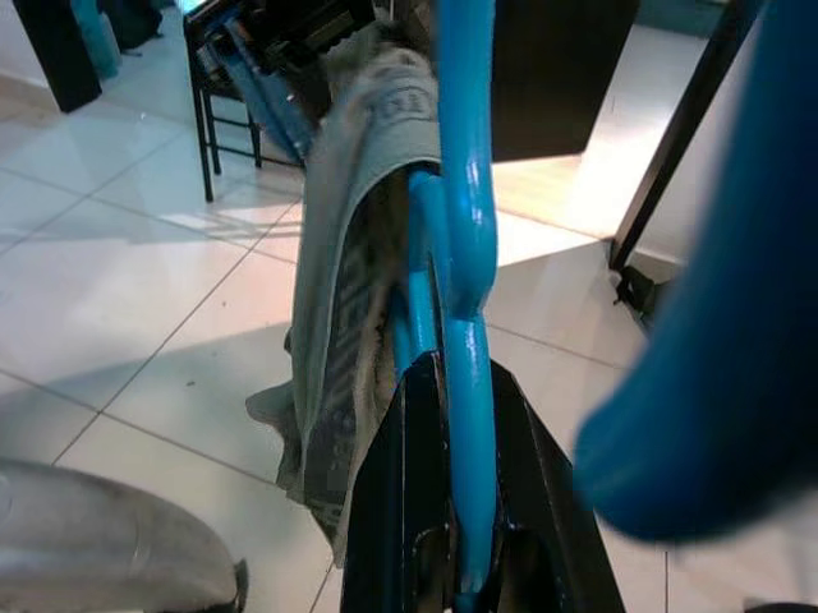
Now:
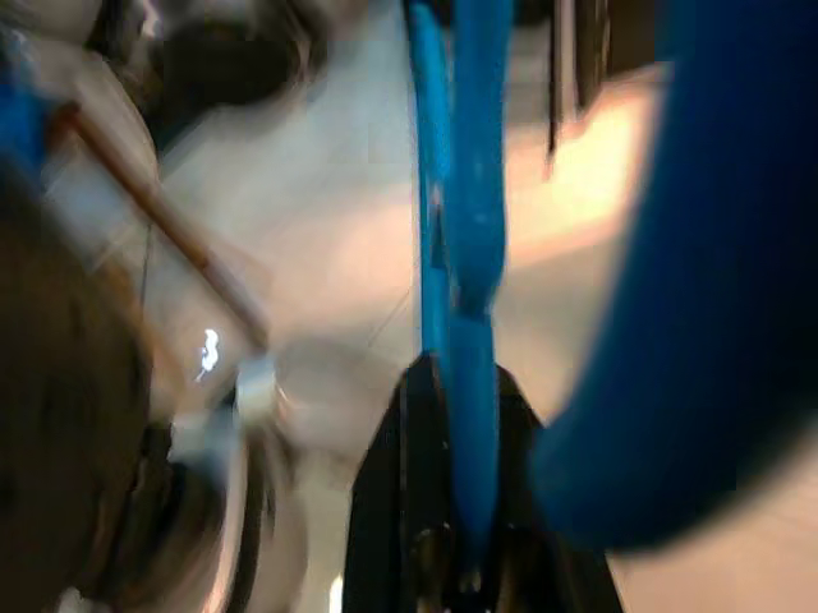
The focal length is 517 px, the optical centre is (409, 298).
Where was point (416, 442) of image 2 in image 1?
on the gripper
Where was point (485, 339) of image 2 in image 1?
on the gripper
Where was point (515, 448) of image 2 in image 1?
on the gripper
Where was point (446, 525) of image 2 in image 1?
on the gripper
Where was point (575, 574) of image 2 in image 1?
on the gripper
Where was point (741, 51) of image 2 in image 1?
on the gripper
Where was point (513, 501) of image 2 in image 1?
on the gripper
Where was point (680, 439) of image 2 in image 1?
on the gripper
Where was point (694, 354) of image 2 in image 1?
on the gripper
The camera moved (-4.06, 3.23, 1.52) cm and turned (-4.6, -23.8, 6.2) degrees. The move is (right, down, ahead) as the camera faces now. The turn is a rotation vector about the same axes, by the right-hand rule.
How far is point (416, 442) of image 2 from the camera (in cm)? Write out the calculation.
Same point in image 1: it moves with the camera, so can't triangulate
Depth ≈ 6.8 cm
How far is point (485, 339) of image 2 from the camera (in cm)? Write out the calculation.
Same point in image 1: it moves with the camera, so can't triangulate
Depth ≈ 6.3 cm
